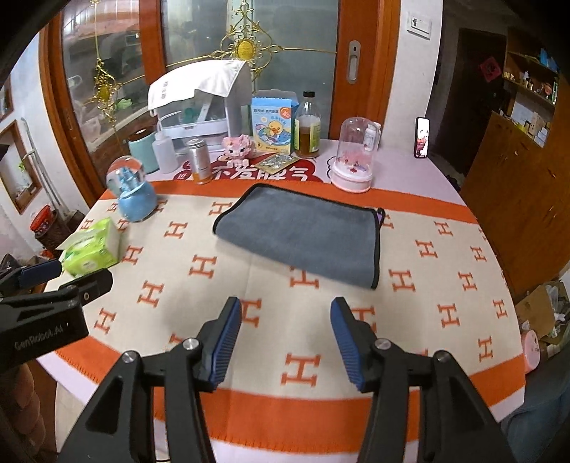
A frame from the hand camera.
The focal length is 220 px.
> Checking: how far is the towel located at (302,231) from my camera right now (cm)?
About 40 cm
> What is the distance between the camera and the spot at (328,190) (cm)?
About 50 cm
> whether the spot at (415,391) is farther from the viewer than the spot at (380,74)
No
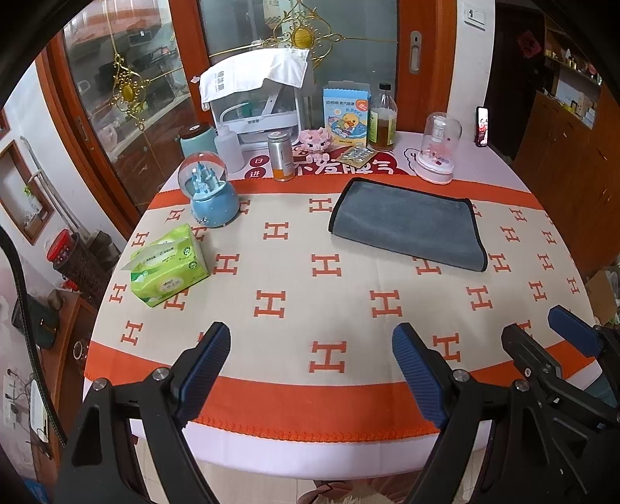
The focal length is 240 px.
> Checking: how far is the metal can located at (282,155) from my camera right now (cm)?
About 48 cm
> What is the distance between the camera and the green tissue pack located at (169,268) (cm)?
About 33 cm
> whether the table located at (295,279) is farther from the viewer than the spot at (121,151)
No
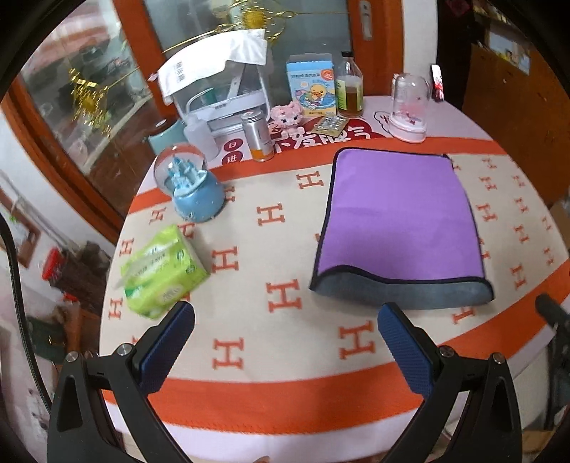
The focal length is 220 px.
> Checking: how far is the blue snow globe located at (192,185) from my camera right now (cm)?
About 35 cm
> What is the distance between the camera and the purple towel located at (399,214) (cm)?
About 33 cm
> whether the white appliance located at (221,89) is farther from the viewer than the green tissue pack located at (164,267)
Yes
